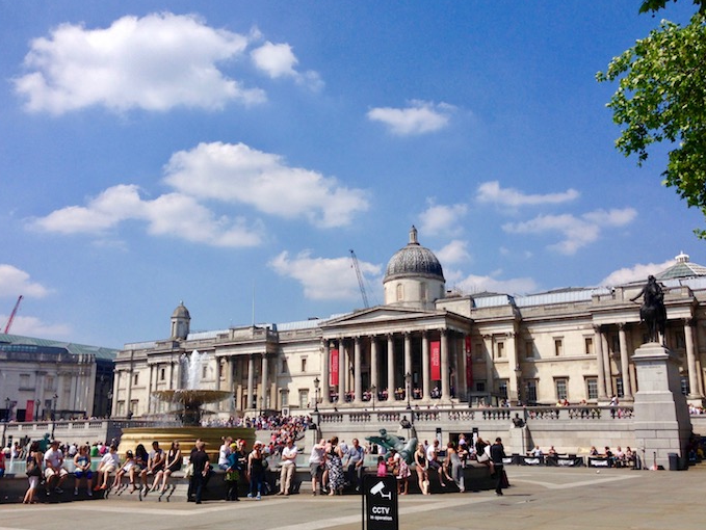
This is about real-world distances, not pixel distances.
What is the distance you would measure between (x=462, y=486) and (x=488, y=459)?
186cm

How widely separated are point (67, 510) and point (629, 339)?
194 feet

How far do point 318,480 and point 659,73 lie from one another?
54.1ft

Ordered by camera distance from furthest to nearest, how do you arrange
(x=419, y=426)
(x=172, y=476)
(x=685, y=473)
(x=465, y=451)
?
(x=419, y=426) > (x=685, y=473) > (x=465, y=451) > (x=172, y=476)

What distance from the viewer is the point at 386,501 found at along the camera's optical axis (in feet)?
34.4

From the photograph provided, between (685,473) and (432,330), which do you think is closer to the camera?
(685,473)

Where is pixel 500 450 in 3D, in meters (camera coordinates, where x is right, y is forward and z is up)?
(4.35, 19.68, -5.47)

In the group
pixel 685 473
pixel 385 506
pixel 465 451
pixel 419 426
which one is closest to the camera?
pixel 385 506

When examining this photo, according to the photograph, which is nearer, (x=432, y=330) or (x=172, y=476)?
(x=172, y=476)

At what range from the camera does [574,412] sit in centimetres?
3933

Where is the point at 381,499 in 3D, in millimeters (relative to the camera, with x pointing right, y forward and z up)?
(441, 10486, -3677)

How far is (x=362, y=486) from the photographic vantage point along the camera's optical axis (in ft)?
35.7

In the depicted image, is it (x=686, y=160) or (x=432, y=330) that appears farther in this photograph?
(x=432, y=330)

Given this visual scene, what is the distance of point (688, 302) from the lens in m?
61.7

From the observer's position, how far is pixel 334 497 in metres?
20.2

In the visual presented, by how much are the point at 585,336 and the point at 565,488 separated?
50.2 meters

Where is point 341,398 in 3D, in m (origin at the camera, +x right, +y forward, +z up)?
(-1.20, 70.88, -14.14)

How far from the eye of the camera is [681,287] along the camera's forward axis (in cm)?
6314

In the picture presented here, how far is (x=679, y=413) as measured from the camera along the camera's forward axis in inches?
1227

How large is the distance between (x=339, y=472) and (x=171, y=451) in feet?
16.9

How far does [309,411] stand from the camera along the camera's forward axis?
7401 centimetres

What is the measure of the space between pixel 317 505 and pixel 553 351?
57.2 metres

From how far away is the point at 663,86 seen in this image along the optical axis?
2080cm
